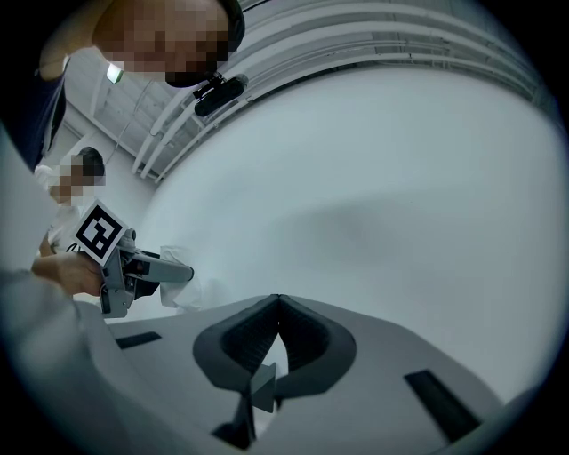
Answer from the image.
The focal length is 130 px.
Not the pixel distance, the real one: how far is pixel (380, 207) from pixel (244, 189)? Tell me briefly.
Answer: The direct distance between pixel (380, 207) and pixel (244, 189) works out to 30.9 centimetres.
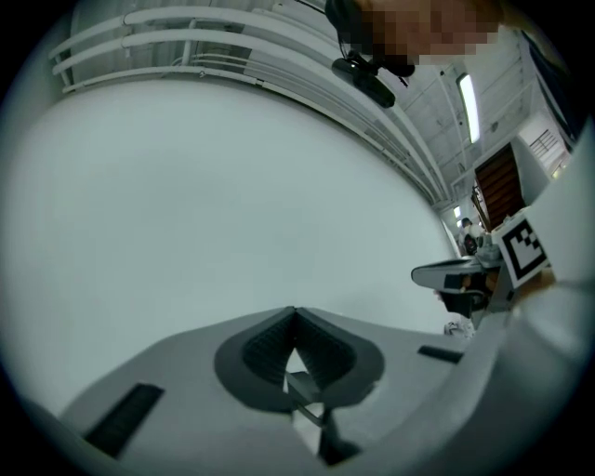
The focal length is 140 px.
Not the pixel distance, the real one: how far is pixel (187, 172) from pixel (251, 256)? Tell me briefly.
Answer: The direct distance between pixel (187, 172) and pixel (251, 256) works out to 25.8 centimetres.
